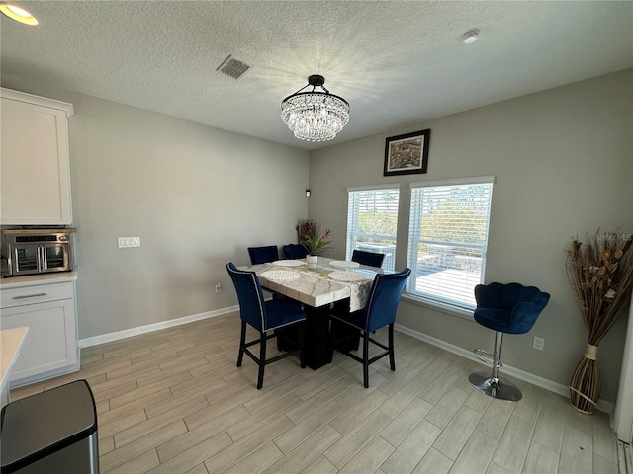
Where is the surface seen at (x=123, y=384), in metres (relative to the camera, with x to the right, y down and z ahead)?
(-1.70, 1.30, 2.23)

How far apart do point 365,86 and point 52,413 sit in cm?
299

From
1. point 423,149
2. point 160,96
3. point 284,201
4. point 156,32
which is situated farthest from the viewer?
point 284,201

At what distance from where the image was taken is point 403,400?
2133mm

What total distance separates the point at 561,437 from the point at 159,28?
12.9ft

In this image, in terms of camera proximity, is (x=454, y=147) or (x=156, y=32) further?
(x=454, y=147)

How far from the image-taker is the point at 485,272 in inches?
106

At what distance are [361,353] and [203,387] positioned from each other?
1633 mm

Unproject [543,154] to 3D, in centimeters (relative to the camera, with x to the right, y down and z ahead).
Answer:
(208, -76, 232)

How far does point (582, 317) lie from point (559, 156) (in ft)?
4.59

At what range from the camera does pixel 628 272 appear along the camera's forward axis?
73.1 inches

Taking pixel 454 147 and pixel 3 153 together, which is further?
pixel 454 147

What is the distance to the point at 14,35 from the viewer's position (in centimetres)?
174

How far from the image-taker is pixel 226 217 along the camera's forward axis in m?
3.79

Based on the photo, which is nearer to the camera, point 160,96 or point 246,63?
point 246,63

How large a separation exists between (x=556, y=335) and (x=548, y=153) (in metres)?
1.64

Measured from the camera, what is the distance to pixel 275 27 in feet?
5.33

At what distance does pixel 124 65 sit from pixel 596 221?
4.10m

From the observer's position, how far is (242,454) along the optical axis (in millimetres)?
1612

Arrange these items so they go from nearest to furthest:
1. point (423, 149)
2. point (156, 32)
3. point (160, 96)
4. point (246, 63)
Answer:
point (156, 32) → point (246, 63) → point (160, 96) → point (423, 149)

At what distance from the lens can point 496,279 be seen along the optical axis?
2.62 meters

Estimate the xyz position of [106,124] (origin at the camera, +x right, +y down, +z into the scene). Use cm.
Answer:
(-230, -123, 277)

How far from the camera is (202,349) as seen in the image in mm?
2832
